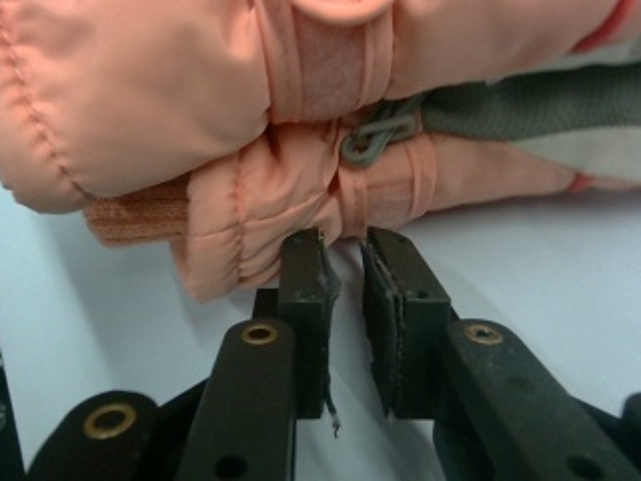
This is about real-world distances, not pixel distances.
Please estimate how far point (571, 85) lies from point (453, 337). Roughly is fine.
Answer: Just about 3 inches.
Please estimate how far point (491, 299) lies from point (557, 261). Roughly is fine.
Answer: Just about 1 inch.
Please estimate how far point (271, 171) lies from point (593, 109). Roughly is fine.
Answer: Just about 3 inches.
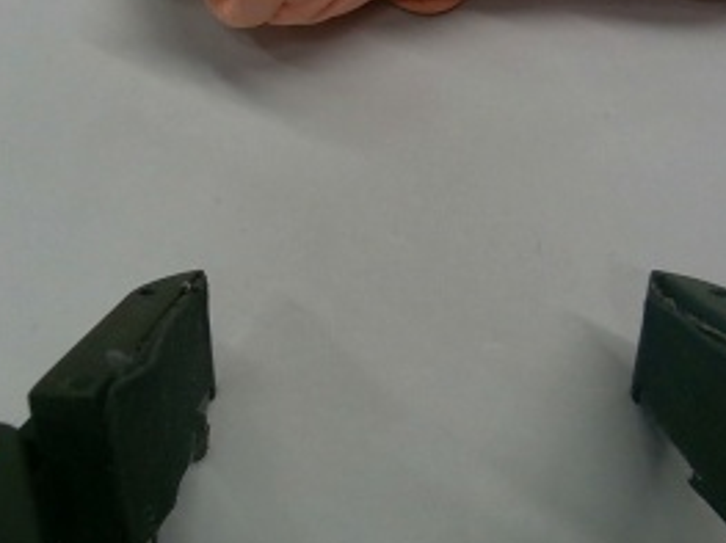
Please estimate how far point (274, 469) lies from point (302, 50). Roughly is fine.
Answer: Just about 4 inches.
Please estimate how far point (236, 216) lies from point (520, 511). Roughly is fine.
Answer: Just about 4 inches.
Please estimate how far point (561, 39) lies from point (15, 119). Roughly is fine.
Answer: Just about 6 inches.
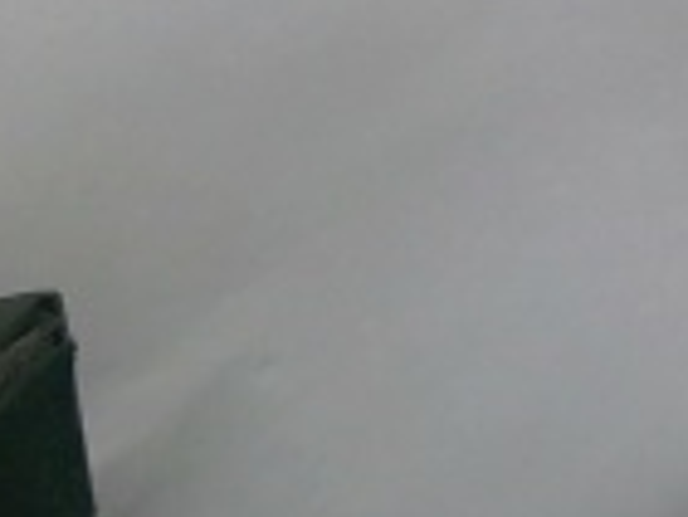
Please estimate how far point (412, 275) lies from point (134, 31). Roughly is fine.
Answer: Just about 2 inches.
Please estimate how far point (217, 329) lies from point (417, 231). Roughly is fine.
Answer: Just about 1 inch.
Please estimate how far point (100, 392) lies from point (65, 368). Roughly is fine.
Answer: Just about 1 inch.
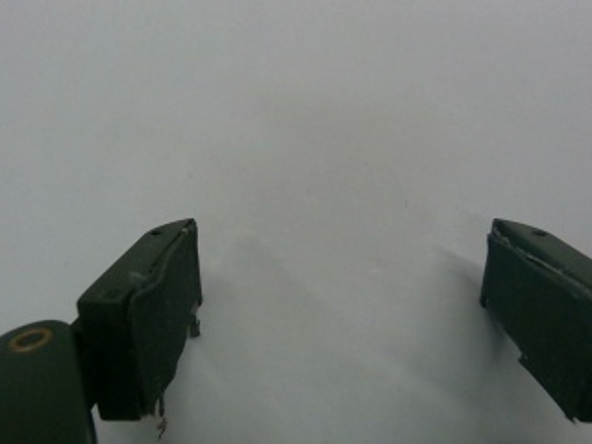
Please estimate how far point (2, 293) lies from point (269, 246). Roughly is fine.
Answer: Just about 3 inches.
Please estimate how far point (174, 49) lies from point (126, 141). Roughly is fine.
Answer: Just about 2 inches.
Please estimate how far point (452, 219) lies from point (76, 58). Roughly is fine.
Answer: Just about 7 inches.
